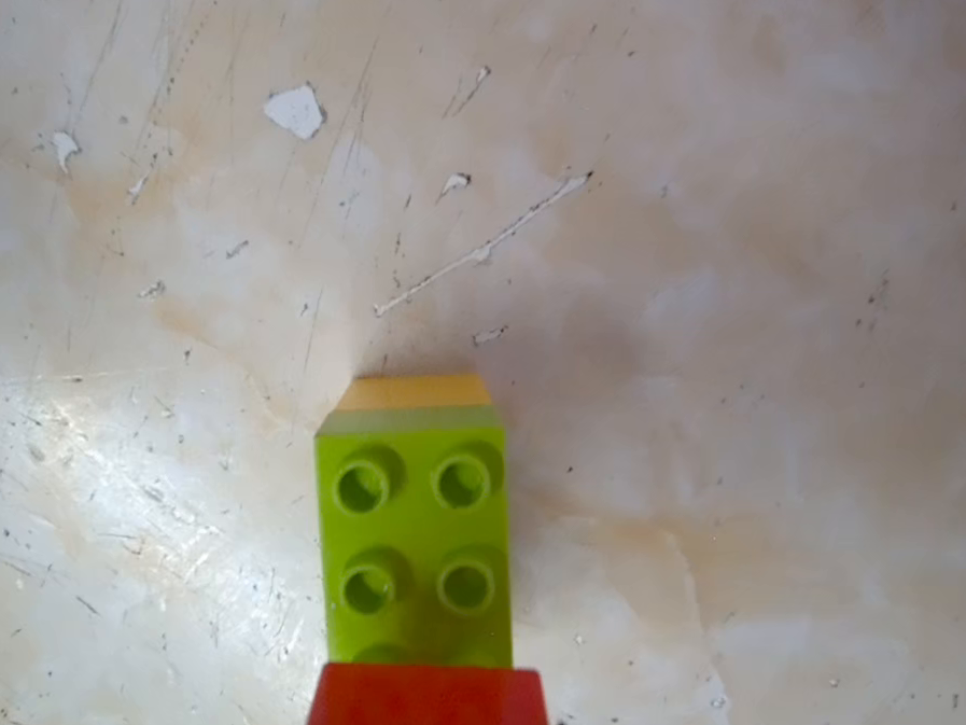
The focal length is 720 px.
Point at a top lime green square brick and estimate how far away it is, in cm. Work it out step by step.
Position in the image: (409, 447)
Endpoints: (321, 526), (507, 520)
Span in the image = √((507 - 321)² + (526 - 520)²) = 186 px
Physical span ≈ 3.1 cm
Distance = focal length × physical span / span in the image = 720 × 3.1 / 186 = 12.0 cm
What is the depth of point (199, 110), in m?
0.168
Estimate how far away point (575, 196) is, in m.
0.169
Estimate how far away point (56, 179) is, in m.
0.171
